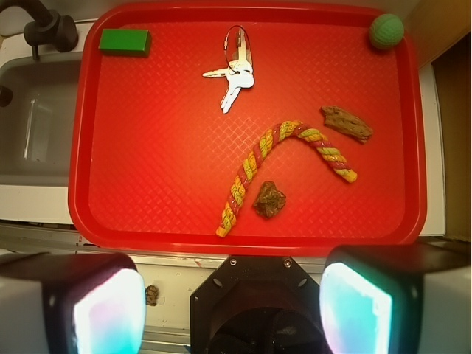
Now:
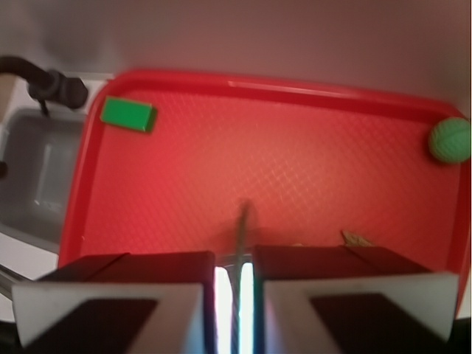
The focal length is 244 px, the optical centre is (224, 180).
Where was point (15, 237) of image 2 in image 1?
[14, 181]
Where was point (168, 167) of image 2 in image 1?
[169, 82]
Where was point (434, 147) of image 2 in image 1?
[374, 40]
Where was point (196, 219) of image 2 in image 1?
[202, 121]
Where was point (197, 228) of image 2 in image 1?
[204, 129]
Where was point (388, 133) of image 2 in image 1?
[340, 36]
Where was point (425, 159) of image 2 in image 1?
[370, 51]
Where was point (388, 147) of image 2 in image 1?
[342, 46]
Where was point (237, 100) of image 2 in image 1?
[220, 22]
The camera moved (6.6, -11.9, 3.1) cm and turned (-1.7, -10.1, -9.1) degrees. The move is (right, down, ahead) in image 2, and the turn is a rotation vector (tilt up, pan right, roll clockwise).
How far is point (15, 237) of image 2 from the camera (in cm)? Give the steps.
Same point in image 1: (14, 181)
Lens distortion: too large to triangulate
Depth ≈ 29.1 cm
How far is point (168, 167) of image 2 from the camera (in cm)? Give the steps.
Same point in image 1: (169, 82)
Lens distortion: small
With the camera's turn undone = (169, 82) rotated by (1.7, 10.1, 9.1) degrees = (229, 71)
Shift in y = 71 - 167 = -96 px
Pixels from centre = 71 - 180 = -109 px
Depth = (focal length * move down - pixels from centre * move ahead) / shift = (244 * (-11.9) - (-109) * 3.1) / (-96) = (-2903.6 - (-337.9)) / (-96) = -2565.7 / (-96) = 26.7 cm
